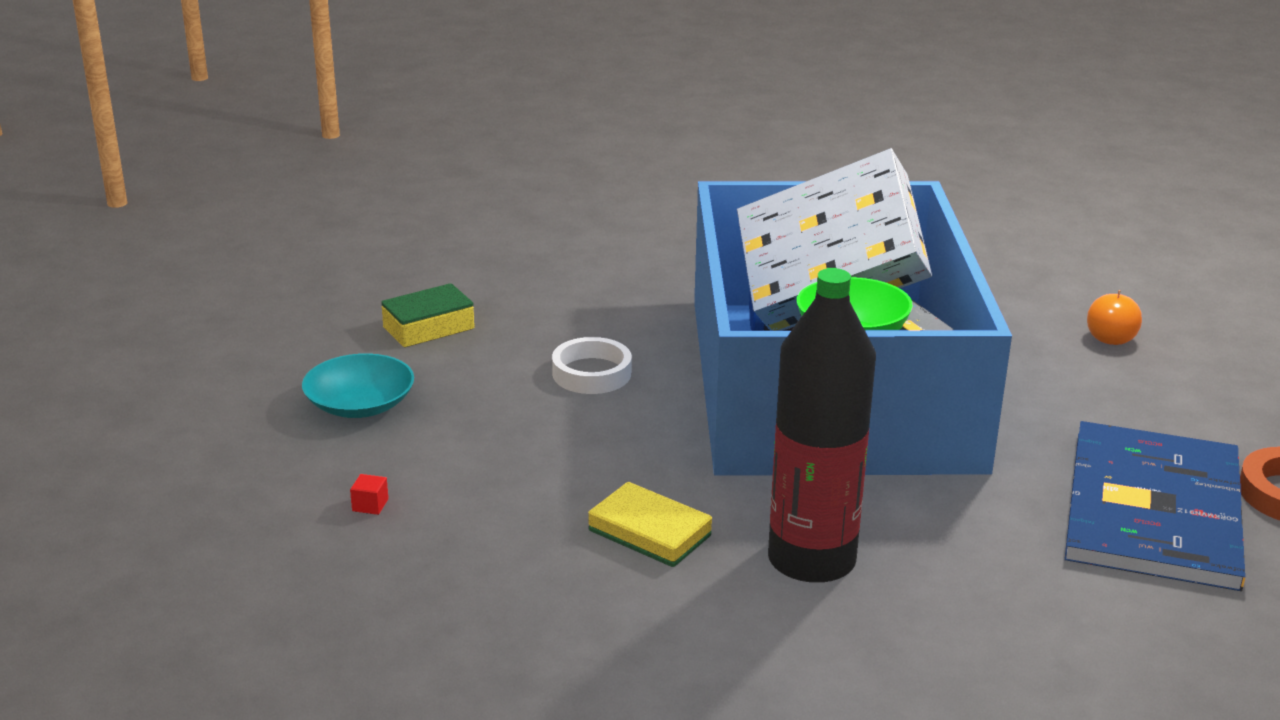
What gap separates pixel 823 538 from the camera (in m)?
1.508

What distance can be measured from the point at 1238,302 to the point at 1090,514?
60.1 cm

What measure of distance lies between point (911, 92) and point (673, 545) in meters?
1.425

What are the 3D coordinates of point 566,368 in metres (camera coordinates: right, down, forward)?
(-0.086, 0.010, 1.844)

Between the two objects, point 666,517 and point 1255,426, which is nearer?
point 666,517

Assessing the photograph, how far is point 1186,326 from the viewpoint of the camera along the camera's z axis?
200.0 cm

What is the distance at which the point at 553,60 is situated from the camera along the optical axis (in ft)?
9.397

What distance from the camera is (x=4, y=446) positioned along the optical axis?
5.678ft

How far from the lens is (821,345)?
55.91 inches

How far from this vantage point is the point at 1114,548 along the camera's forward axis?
1557mm

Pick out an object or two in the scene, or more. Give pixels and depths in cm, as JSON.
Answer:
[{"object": "bowl", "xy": [358, 384], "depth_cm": 184.4}, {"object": "sponge", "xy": [427, 315], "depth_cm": 192.7}]

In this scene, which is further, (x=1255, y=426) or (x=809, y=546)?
(x=1255, y=426)

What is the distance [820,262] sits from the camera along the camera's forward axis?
5.933 feet

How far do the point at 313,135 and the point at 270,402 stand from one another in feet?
2.731

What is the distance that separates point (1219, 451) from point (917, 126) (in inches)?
40.20

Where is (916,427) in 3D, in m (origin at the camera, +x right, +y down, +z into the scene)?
(0.292, 0.071, 1.670)

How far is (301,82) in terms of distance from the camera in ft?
9.022

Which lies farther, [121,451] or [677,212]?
[677,212]
